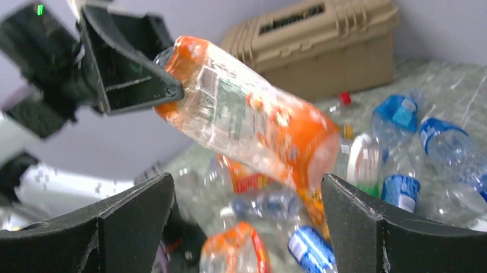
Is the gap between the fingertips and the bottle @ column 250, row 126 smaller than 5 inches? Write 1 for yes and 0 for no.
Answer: 1
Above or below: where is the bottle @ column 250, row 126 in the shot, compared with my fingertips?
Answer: above
